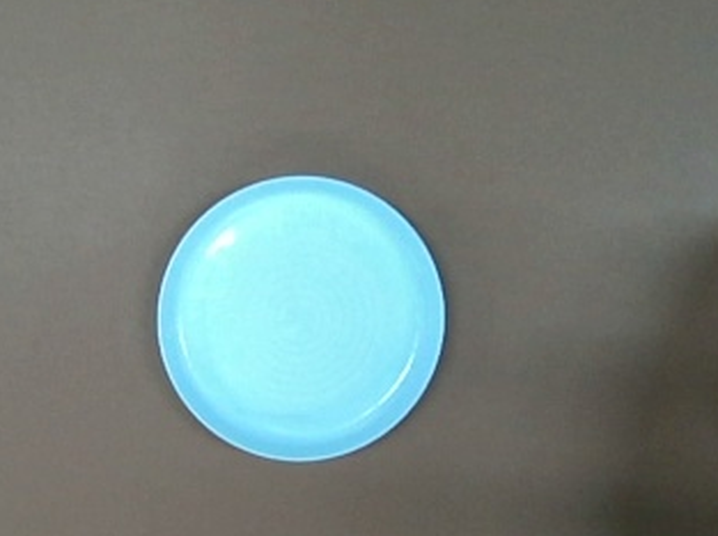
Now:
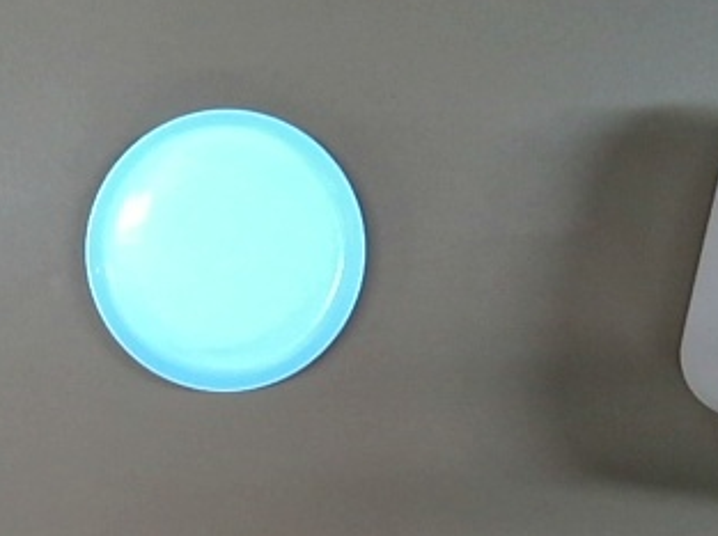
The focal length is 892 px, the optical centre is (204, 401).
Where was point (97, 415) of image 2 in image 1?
[150, 465]
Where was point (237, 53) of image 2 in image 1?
[335, 119]
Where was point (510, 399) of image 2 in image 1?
[574, 501]
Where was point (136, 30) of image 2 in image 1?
[235, 85]
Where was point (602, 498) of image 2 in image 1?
out of view
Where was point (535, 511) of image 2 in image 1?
out of view
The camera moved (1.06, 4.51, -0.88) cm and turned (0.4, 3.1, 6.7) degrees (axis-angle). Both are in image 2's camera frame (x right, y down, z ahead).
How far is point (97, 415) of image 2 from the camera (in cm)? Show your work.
In image 1: (150, 465)
Lens distortion: small
With the camera's turn undone = (150, 465) rotated by (-0.4, -3.1, -6.7) degrees = (110, 480)
Shift in y = 480 - 415 = 65 px
Pixels from centre = 480 - 401 = 79 px
Depth = (focal length · move down - pixels from centre · move ahead) / shift = (892 · 4.51 - 79 · (-0.88)) / 65 = (4022.92 - (-69.52)) / 65 = 4092.44 / 65 = 63.0 cm
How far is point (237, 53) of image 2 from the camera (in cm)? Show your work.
In image 1: (335, 119)
Lens distortion: small
With the camera's turn undone = (335, 119) rotated by (-0.4, -3.1, -6.7) degrees = (253, 117)
Shift in y = 117 - 53 = 64 px
Pixels from centre = 117 - 401 = -284 px
Depth = (focal length · move down - pixels from centre · move ahead) / shift = (892 · 4.51 - (-284) · (-0.88)) / 64 = (4022.92 - 249.92) / 64 = 3773 / 64 = 59.0 cm
